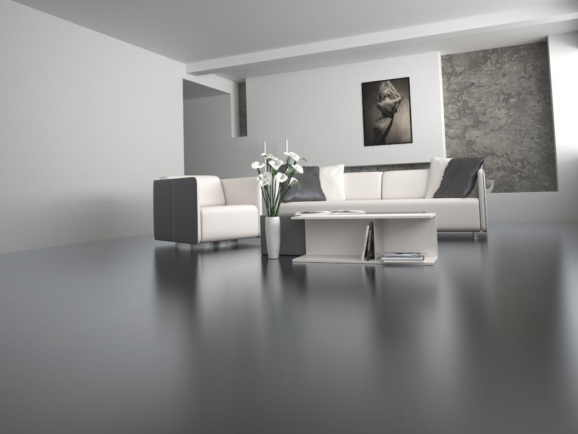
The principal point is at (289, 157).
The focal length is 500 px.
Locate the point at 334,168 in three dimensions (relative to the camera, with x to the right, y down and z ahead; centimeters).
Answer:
(55, 13, 602)

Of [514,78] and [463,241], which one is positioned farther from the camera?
[514,78]

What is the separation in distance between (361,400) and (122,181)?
220 inches

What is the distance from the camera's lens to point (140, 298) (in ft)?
7.98

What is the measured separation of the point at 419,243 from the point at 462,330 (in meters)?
1.80

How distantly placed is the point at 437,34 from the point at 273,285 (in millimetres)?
4484

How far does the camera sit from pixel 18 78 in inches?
197

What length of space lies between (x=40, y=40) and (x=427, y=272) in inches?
181

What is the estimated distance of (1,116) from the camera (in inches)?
190

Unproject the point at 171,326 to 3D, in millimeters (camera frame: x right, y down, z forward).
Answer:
(-442, 640, 1876)

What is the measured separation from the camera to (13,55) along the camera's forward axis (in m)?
4.97

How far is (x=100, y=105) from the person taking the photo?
5.99 metres

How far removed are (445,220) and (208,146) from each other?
510cm

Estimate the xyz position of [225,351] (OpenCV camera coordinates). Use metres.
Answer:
(-0.20, 0.61, 1.57)

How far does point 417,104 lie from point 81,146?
469 cm

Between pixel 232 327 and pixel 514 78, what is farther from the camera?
pixel 514 78

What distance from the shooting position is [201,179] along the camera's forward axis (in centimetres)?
529

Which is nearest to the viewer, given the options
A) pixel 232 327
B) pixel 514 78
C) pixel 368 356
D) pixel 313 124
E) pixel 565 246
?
pixel 368 356

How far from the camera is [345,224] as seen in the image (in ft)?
12.1

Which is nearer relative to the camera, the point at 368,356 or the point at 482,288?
the point at 368,356

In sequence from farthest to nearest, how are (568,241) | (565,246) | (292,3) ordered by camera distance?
(292,3) → (568,241) → (565,246)

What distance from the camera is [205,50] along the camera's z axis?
6939 mm

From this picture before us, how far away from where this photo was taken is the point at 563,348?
1.49 metres
